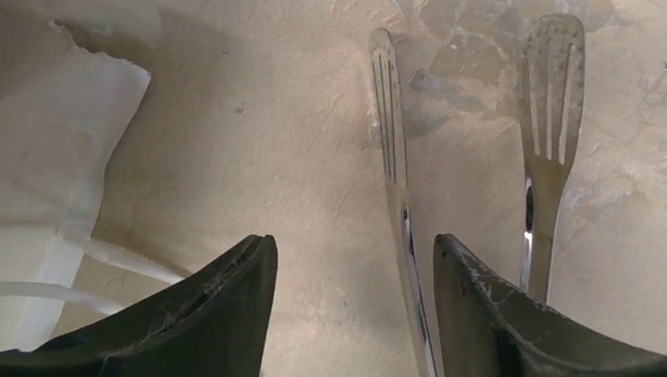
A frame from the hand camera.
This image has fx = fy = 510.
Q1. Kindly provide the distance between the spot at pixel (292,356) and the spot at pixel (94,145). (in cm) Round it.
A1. 12 centimetres

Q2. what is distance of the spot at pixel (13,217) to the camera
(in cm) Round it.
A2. 20 centimetres

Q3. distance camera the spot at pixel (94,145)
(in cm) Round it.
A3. 20 centimetres

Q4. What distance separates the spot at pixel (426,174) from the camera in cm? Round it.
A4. 21 centimetres

